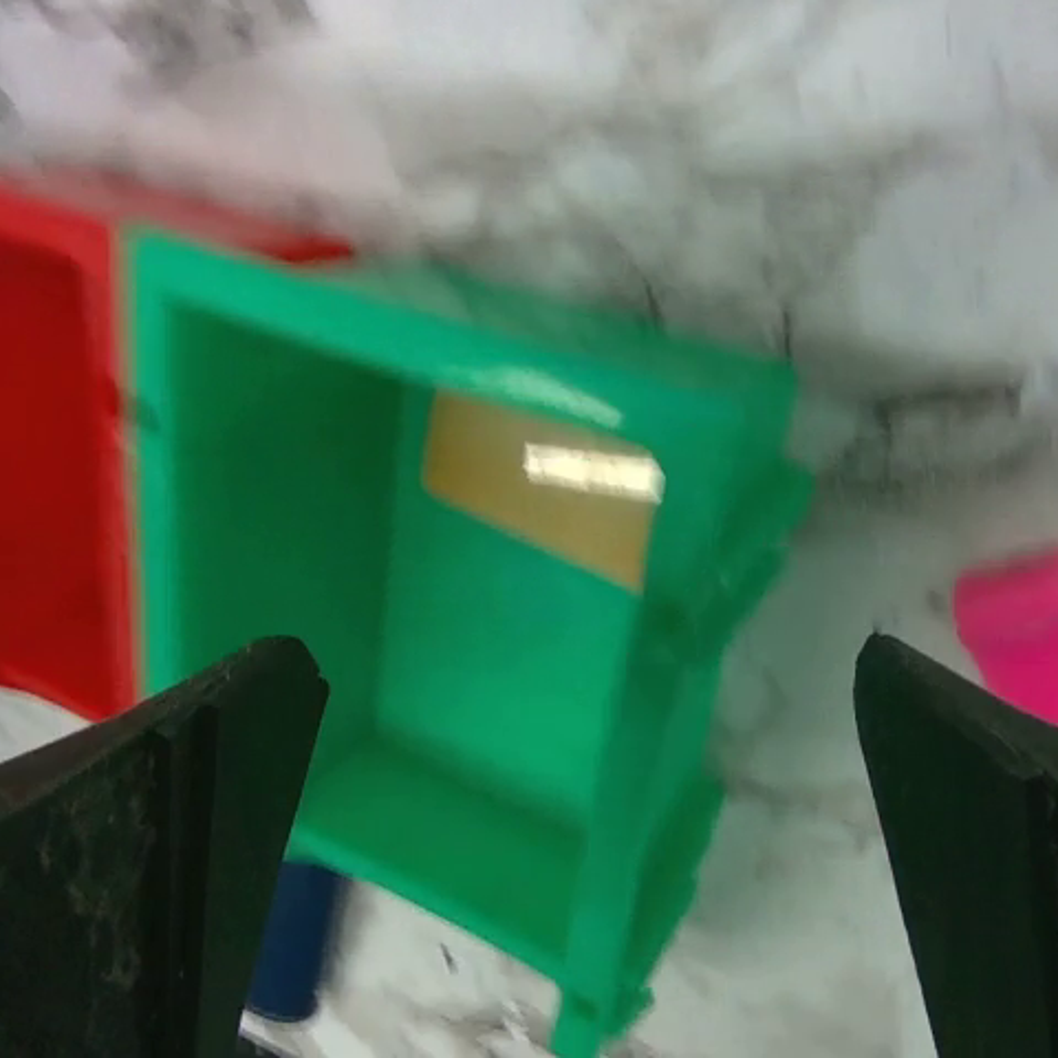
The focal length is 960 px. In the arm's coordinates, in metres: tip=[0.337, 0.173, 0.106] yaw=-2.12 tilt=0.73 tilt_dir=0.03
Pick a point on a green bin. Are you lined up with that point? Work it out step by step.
Green bin: at (270, 508)
Going straight down, the gripper lands at: (756, 520)
Error right in the image ≈ -0.098 m
Error up in the image ≈ 0.005 m
Image right, in the arm's axes = (cos(yaw), sin(yaw)) = (cos(-2.12), sin(-2.12)) = (-0.522, -0.853)
Image up, in the arm's axes = (-sin(yaw), cos(yaw)) = (0.853, -0.522)
Move = error right × image right + error up × image up = -0.098 × (-0.522, -0.853) + 0.005 × (0.853, -0.522) = (0.055, 0.081) m
Goal = tip + move = (0.337, 0.173) + (0.055, 0.081) = (0.392, 0.254) m
Length of the move = √(0.055² + 0.081²) = 0.098 m
Lined up (within 0.02 m)? 0.098 ≥ 0.02, so no
